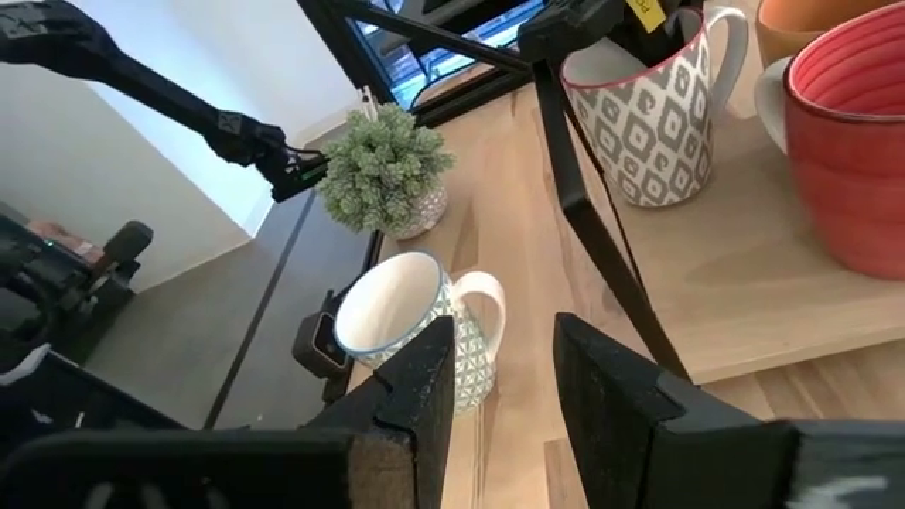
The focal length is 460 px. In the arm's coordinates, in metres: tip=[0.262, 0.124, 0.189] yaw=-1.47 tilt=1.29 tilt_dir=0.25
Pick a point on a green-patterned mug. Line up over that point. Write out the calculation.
Green-patterned mug: pixel (406, 291)
Where the gripper would land: below the picture
Error right in the picture ≈ -0.116 m
Error up in the picture ≈ 0.175 m
Picture right, in the arm's axes = (cos(yaw), sin(yaw)) = (cos(-1.47), sin(-1.47)) = (0.101, -0.995)
Picture up, in the arm's axes = (-sin(yaw), cos(yaw)) = (0.995, 0.101)
Move = error right × picture right + error up × picture up = -0.116 × (0.101, -0.995) + 0.175 × (0.995, 0.101) = (0.162, 0.133) m
New position = tip + move = (0.262, 0.124) + (0.162, 0.133) = (0.424, 0.257) m
Distance to move = √(0.162² + 0.133²) = 0.210 m
Already lined up (within 0.02 m)? 0.210 ≥ 0.02, so no
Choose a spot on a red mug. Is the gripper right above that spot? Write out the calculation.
Red mug: pixel (830, 91)
Where the gripper would land: below the picture
Error right in the picture ≈ 0.149 m
Error up in the picture ≈ 0.146 m
Picture right, in the arm's axes = (cos(yaw), sin(yaw)) = (cos(-1.47), sin(-1.47)) = (0.101, -0.995)
Picture up, in the arm's axes = (-sin(yaw), cos(yaw)) = (0.995, 0.101)
Move = error right × picture right + error up × picture up = 0.149 × (0.101, -0.995) + 0.146 × (0.995, 0.101) = (0.160, -0.134) m
New position = tip + move = (0.262, 0.124) + (0.160, -0.134) = (0.422, -0.010) m
Distance to move = √(0.160² + (-0.134)²) = 0.209 m
Lined up (within 0.02 m)? 0.209 ≥ 0.02, so no
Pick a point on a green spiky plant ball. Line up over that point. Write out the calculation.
Green spiky plant ball: pixel (388, 164)
Where the gripper would land: below the picture
Error right in the picture ≈ -0.135 m
Error up in the picture ≈ 0.336 m
Picture right, in the arm's axes = (cos(yaw), sin(yaw)) = (cos(-1.47), sin(-1.47)) = (0.101, -0.995)
Picture up, in the arm's axes = (-sin(yaw), cos(yaw)) = (0.995, 0.101)
Move = error right × picture right + error up × picture up = -0.135 × (0.101, -0.995) + 0.336 × (0.995, 0.101) = (0.321, 0.168) m
New position = tip + move = (0.262, 0.124) + (0.321, 0.168) = (0.583, 0.292) m
Distance to move = √(0.321² + 0.168²) = 0.362 m
Already lined up (within 0.02 m)? 0.362 ≥ 0.02, so no
